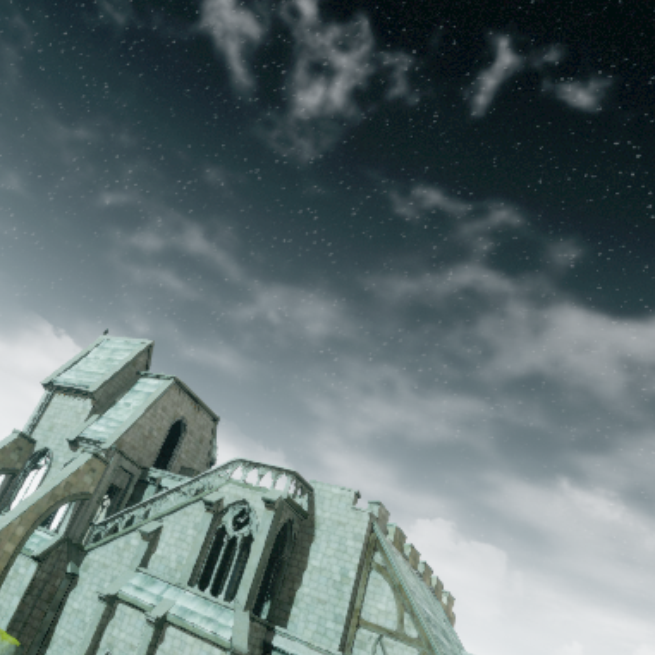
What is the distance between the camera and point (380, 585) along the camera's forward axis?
2745 cm

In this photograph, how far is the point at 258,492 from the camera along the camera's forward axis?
2812cm

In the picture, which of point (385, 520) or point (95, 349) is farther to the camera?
point (95, 349)

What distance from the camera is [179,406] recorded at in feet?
123

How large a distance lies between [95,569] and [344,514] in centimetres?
1352

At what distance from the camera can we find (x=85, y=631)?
25.3 m

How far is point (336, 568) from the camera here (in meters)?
27.8

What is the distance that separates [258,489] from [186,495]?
665 cm

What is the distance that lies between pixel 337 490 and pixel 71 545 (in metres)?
14.8

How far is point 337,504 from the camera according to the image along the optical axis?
96.8 feet

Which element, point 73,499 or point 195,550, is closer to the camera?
point 195,550

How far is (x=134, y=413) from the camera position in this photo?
3402 cm

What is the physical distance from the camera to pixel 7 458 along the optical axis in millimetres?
32697

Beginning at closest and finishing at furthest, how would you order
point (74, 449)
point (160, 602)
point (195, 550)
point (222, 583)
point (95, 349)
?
point (160, 602)
point (195, 550)
point (222, 583)
point (74, 449)
point (95, 349)

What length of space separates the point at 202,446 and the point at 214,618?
16.5 meters

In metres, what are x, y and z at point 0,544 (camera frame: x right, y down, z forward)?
(-16.12, 10.54, 25.58)

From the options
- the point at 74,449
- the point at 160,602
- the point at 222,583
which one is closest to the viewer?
the point at 160,602

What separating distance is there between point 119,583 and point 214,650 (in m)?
6.19

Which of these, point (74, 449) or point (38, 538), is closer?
point (38, 538)

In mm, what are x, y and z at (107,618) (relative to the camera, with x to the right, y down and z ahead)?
(-10651, 13641, 25844)

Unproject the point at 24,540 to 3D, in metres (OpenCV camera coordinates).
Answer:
(-15.55, 10.76, 26.76)

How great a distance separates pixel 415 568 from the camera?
1427 inches

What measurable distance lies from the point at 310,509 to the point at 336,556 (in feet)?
8.76
